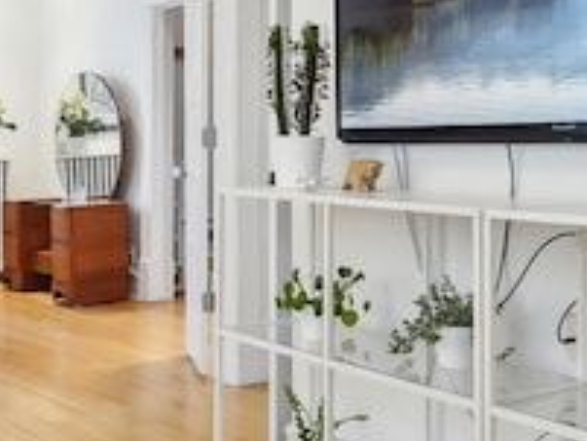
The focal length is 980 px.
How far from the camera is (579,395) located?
2.17m

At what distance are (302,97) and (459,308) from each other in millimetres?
758

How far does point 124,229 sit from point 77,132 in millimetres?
956

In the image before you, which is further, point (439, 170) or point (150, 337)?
point (150, 337)

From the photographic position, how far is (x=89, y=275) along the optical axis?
6457 mm

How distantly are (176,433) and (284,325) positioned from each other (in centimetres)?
92

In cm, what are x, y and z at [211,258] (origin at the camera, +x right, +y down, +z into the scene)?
(-40, 18, 465)

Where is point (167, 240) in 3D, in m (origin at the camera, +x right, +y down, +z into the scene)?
(-0.88, 0.14, 6.74)

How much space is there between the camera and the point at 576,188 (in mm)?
2291

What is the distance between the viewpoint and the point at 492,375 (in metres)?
2.09

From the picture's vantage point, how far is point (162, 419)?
3768mm

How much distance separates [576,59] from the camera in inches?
86.8

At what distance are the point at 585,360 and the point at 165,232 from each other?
15.6ft

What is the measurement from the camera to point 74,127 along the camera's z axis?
7.10m

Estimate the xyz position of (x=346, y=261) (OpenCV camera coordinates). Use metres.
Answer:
(0.15, 0.12, 2.96)

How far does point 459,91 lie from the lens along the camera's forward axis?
8.16 feet

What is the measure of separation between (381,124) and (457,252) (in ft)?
1.35

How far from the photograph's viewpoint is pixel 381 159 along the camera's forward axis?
2.81 meters

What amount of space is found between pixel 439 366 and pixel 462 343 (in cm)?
10
